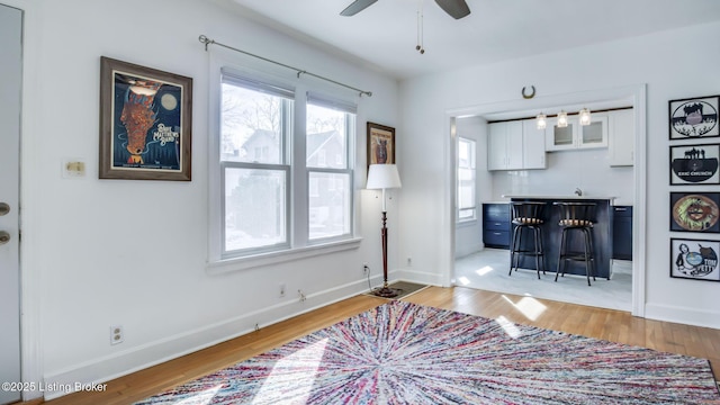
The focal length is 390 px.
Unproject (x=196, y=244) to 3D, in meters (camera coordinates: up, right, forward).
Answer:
(-0.30, -1.18, 2.83)

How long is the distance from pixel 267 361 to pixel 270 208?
129 centimetres

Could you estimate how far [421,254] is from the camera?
4.89 meters

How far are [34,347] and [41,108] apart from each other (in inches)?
50.6

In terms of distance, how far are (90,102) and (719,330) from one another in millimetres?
4881

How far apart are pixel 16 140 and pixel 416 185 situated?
12.5 ft

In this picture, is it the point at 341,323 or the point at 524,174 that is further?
the point at 524,174

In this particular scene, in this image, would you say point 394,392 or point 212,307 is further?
point 212,307

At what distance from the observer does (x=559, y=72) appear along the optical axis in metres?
3.96

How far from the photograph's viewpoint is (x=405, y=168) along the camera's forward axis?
503cm

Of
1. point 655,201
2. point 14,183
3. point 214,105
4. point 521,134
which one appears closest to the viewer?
point 14,183

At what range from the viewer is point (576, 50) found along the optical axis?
3.86 m

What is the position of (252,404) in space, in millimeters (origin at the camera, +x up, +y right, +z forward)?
(-1061, -565, 2070)

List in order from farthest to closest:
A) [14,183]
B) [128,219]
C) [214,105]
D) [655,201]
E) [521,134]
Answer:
[521,134]
[655,201]
[214,105]
[128,219]
[14,183]

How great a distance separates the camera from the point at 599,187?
6.89m

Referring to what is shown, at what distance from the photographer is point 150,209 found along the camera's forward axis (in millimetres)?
2576

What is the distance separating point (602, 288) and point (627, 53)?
8.46ft

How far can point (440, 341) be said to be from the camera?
2.96m

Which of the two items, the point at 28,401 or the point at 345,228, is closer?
the point at 28,401

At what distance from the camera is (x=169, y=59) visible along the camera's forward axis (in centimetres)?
267

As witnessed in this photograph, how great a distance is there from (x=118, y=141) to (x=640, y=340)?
12.8 ft

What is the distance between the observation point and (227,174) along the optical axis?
3.06m

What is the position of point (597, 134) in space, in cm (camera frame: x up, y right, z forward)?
(116, 404, 669)
